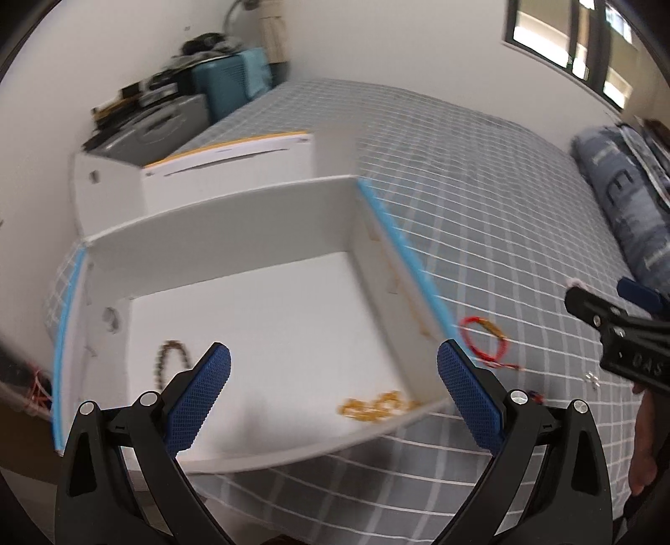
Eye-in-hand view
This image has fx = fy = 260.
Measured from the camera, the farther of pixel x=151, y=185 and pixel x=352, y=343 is pixel x=151, y=185.
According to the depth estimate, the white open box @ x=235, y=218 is 25.2 cm from the camera.
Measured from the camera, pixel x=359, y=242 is 30.2 cm away.
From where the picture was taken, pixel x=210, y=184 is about 41.1 cm away.
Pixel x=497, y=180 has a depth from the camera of 55.9 cm.
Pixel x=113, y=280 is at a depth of 24.1 cm.
